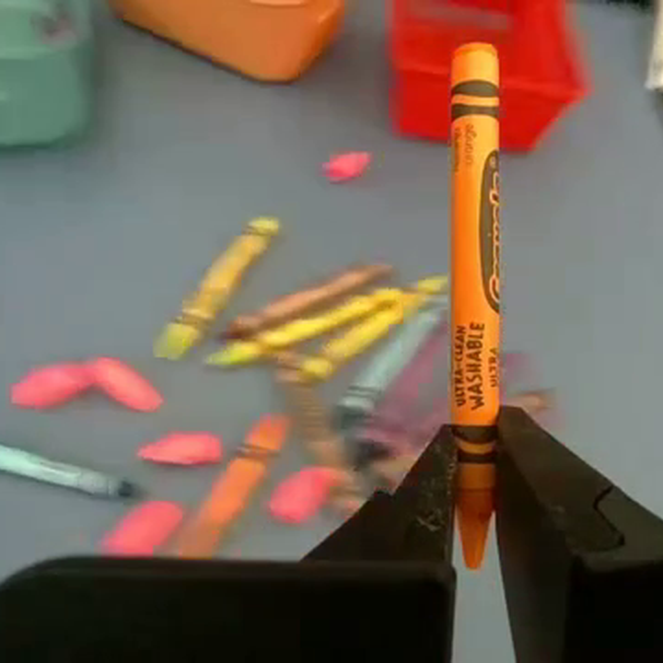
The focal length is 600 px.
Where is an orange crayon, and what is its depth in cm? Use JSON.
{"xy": [472, 277], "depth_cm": 9.6}
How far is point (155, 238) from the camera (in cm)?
29.1
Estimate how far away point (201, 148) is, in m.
0.33
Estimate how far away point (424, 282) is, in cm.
29.9
